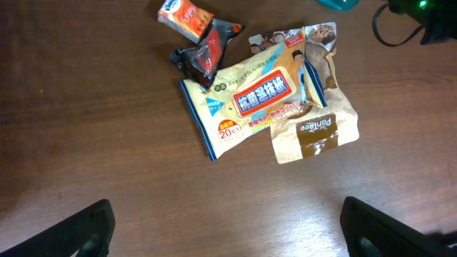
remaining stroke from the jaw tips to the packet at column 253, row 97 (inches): 10.7
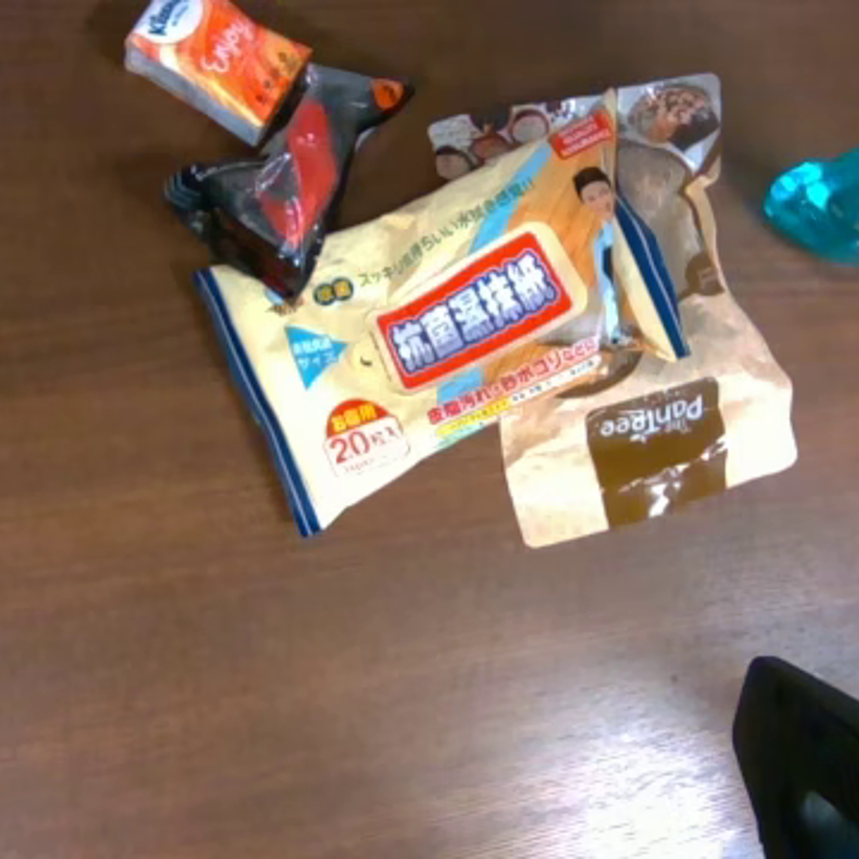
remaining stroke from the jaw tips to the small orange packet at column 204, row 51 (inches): 12.8
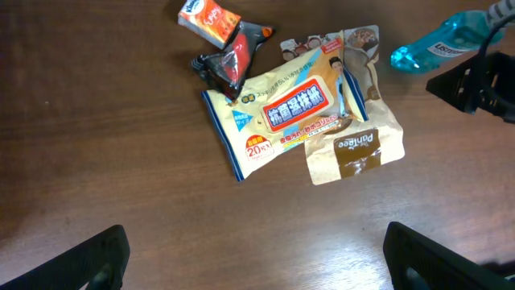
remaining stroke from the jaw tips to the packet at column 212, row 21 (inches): 12.9
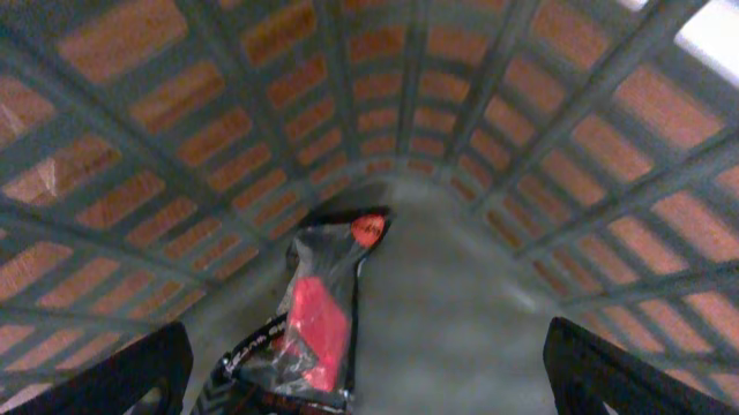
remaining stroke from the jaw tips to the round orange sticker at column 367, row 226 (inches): 4.2
